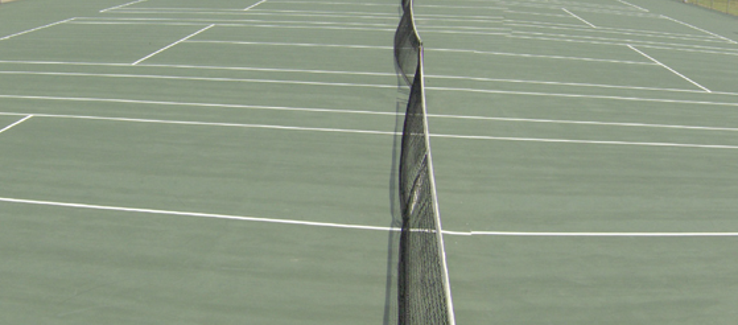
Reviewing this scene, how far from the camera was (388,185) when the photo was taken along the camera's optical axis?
1110 centimetres

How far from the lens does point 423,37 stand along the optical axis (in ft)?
84.7

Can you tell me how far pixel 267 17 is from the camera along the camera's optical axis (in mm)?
29299

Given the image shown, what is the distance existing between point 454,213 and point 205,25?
719 inches

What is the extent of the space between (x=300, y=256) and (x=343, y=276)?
0.72 m

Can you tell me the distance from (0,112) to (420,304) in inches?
412

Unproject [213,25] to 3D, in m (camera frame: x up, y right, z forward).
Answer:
(4.51, -5.11, 26.56)

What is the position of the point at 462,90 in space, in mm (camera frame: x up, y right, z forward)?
(1608, 2098, 17622)

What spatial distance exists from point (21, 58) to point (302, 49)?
23.1 feet

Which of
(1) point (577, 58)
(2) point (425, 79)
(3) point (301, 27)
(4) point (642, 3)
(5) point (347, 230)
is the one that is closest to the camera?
(5) point (347, 230)

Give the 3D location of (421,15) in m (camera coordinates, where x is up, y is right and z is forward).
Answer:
(5.98, 2.15, 32.02)

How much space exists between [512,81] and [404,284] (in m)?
11.7

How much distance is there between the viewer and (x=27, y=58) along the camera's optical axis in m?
19.9

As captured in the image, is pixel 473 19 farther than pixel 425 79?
Yes

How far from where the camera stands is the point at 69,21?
89.7 feet

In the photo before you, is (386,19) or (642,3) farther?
(642,3)

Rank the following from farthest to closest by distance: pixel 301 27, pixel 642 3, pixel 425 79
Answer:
pixel 642 3 > pixel 301 27 > pixel 425 79

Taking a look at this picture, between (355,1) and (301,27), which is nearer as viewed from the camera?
(301,27)

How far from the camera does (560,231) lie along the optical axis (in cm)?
964

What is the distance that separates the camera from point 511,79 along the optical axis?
19.0 meters

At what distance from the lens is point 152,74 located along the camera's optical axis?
18.3 metres

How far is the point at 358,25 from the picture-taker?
27636 mm

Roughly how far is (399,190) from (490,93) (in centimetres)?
721
